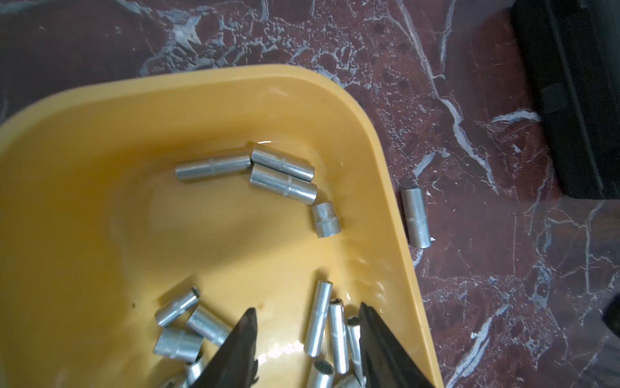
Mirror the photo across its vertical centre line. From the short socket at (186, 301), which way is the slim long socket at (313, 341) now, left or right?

Left.

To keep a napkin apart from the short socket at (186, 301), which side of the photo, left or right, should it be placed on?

Right.

